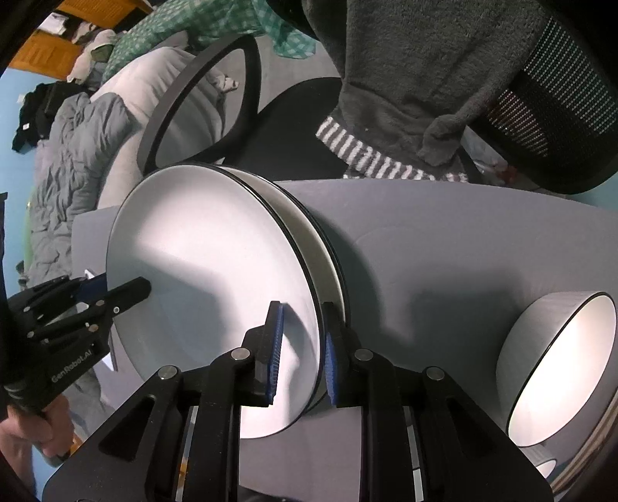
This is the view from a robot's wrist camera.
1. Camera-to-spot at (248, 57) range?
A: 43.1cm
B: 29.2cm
B: 29.2cm
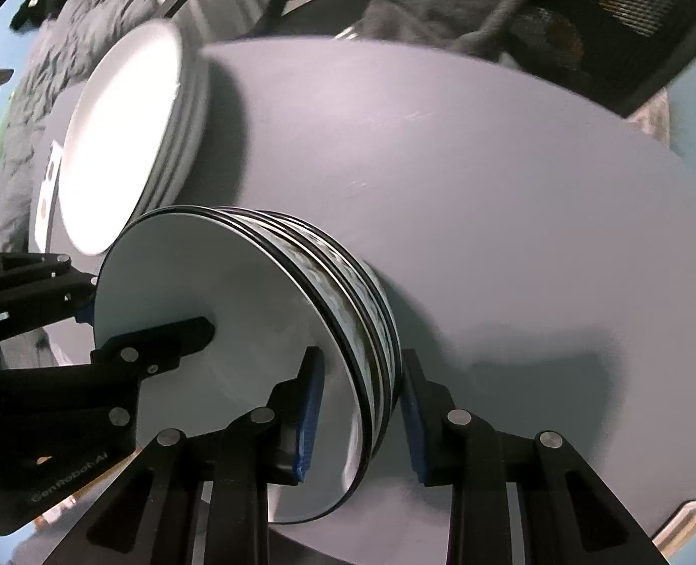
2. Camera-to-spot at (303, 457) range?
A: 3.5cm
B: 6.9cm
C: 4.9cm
B: 6.9cm
